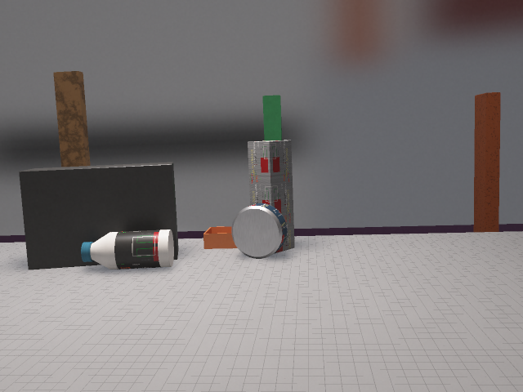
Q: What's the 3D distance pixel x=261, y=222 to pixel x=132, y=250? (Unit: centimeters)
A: ~19.8 cm.
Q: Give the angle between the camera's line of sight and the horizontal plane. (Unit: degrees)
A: ~7 deg.
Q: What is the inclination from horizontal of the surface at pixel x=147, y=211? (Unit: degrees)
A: ~90 deg.
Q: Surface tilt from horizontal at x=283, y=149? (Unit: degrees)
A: ~90 deg.
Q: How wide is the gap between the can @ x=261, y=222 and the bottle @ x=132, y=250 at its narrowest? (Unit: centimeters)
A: ~9.2 cm.
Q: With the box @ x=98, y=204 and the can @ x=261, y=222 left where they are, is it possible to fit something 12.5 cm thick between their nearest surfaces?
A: No.
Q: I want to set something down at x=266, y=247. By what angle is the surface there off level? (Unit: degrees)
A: ~90 deg.
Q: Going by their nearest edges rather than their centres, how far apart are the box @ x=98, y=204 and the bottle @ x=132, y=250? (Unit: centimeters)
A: ~0.4 cm.
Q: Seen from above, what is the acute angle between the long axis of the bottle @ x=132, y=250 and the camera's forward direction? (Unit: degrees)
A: ~89 deg.
